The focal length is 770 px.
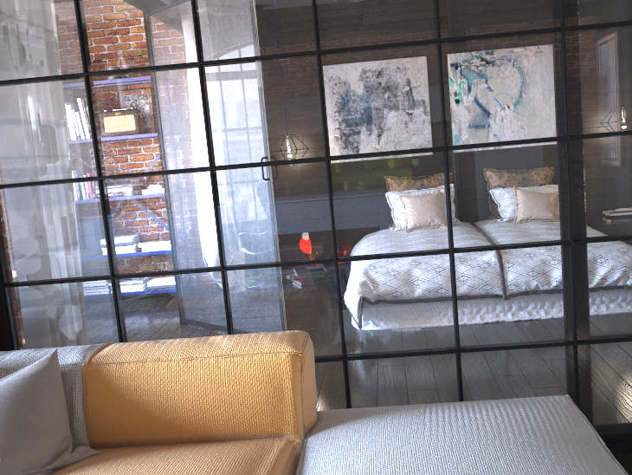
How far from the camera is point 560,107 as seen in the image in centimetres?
272

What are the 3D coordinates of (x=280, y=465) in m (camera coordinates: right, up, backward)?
(-0.10, -0.64, -2.12)

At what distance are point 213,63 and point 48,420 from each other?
4.42ft

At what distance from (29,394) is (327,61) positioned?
4.88 ft

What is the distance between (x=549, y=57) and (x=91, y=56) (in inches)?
64.5

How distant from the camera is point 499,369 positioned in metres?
2.85

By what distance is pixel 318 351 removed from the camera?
290cm

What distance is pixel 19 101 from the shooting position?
9.45 feet

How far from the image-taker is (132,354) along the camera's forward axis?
8.05ft

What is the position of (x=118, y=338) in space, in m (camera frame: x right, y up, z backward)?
(-0.76, -0.39, -2.96)

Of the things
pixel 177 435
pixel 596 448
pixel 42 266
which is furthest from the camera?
pixel 42 266

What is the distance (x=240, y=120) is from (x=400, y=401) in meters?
1.21

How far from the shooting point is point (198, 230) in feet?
9.45

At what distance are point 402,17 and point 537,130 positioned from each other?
62 centimetres

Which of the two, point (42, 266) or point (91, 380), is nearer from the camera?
point (91, 380)

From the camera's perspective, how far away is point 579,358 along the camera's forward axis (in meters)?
2.82

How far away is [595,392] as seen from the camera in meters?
2.83

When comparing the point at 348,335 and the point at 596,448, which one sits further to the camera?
the point at 348,335

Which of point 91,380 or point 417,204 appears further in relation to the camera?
point 417,204

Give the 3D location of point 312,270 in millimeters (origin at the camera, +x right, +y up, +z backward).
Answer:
(-14, -125, -2862)

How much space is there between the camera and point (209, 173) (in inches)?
112

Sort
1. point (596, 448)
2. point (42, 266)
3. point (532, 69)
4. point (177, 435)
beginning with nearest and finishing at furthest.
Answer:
point (596, 448), point (177, 435), point (532, 69), point (42, 266)

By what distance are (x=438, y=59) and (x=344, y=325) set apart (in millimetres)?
1024
